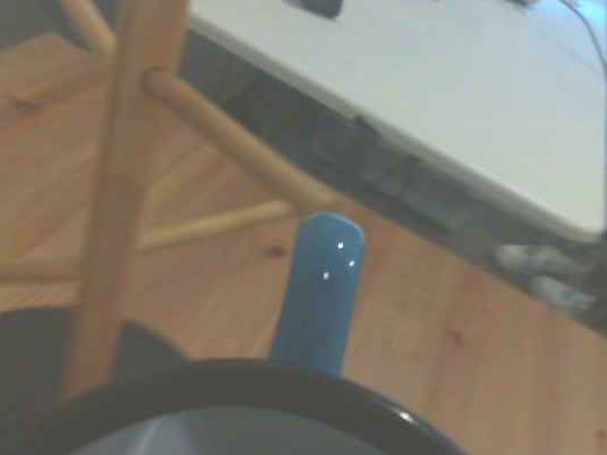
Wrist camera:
Question: How far is the surface at (305, 32) from me, looking through this camera?
Answer: Maybe 82.7 cm.

Question: What distance separates the surface at (71, 221) from the camera?
Answer: Maybe 46.6 cm.

Question: Which is nearer in depth, the surface at (184, 109) or the surface at (89, 302)?
Answer: Going with the surface at (184, 109).

Question: what depth is the surface at (497, 231) at
Answer: It's 214.0 cm away.

Question: What's the depth of the surface at (410, 252) in this frame?
Answer: It's roughly 58.4 cm from the lens.

Question: what depth is the surface at (453, 128) at
Answer: Close to 77.3 cm.

Question: What is the true 3D distance from the surface at (184, 109) to the surface at (497, 231)?
Answer: Straight line: 204.4 cm.

